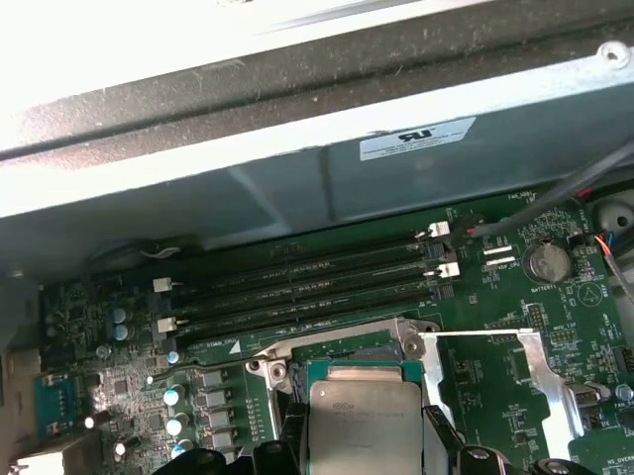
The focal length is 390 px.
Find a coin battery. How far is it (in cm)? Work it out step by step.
Location: (549, 262)
Edge pixels: (547, 243), (547, 282)
Apparent span = 282 - 243 = 39 px
Physical span ≈ 2.1 cm
Distance from the camera = focal length * physical span / apparent span = 390 * 2.1 / 39 = 21.0 cm
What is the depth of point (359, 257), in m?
0.210
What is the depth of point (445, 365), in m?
0.203
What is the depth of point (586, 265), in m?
0.208
